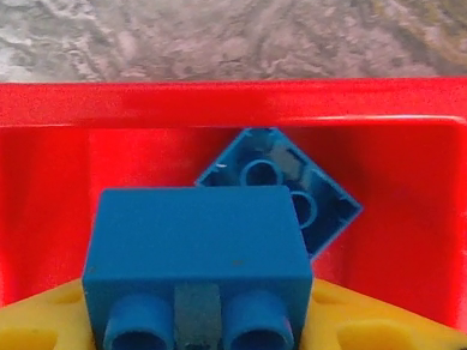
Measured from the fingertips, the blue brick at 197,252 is 0.027 m away.
